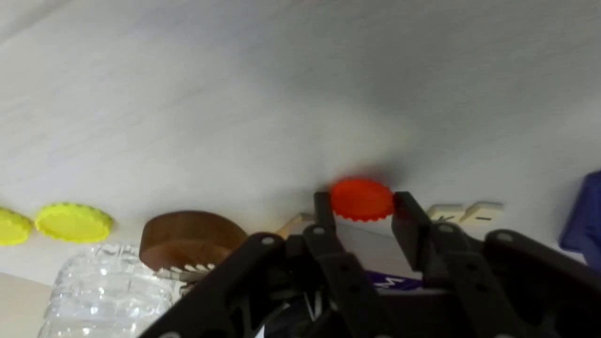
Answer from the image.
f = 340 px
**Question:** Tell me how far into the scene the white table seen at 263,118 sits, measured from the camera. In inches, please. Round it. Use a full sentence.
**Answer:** The white table seen at 263,118 lies at roughly 5in from the camera.

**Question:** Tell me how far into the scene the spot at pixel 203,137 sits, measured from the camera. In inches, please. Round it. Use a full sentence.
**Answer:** The spot at pixel 203,137 lies at roughly 5in from the camera.

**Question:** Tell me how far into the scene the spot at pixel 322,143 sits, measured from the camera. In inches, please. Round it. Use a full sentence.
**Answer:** The spot at pixel 322,143 lies at roughly 6in from the camera.

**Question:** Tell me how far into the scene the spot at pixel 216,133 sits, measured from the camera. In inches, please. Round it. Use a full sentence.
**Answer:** The spot at pixel 216,133 lies at roughly 5in from the camera.

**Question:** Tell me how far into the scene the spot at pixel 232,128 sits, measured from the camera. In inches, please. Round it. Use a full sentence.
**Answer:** The spot at pixel 232,128 lies at roughly 5in from the camera.

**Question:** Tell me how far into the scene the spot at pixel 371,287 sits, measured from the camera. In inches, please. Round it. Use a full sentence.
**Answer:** The spot at pixel 371,287 lies at roughly 4in from the camera.

